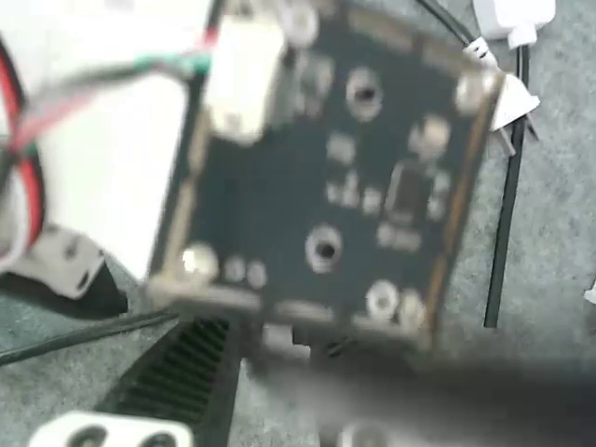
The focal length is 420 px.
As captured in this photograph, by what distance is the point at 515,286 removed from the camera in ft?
0.643

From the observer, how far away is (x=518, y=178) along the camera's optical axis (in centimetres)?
19.7

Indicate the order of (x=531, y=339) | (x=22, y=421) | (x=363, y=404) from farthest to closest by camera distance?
(x=531, y=339) → (x=22, y=421) → (x=363, y=404)

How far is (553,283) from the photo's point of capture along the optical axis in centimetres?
19.8

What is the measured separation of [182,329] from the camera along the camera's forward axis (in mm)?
104

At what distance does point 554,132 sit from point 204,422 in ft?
0.670

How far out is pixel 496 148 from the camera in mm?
199

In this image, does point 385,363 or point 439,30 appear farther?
point 439,30

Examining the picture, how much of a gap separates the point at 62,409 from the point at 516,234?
0.213m

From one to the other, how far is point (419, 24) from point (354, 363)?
6.56 inches

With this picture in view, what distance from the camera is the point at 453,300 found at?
0.630ft

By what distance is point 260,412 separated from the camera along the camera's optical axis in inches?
7.15

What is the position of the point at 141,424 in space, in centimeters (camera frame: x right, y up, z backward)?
(-2.6, -3.5, -7.3)

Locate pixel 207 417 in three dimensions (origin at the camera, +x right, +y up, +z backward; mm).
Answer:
(-16, -37, -80)

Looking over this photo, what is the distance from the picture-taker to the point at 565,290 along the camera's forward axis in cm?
19.8

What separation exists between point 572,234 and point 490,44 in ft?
0.321

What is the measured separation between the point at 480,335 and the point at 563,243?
2.36 inches

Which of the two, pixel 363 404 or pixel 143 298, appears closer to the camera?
pixel 363 404

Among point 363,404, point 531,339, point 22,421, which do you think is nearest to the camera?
point 363,404

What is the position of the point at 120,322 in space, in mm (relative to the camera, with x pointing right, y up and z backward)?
(-73, -44, -178)

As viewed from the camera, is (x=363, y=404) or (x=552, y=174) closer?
(x=363, y=404)

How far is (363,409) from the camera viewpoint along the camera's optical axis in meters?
0.080

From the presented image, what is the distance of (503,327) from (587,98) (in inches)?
4.68
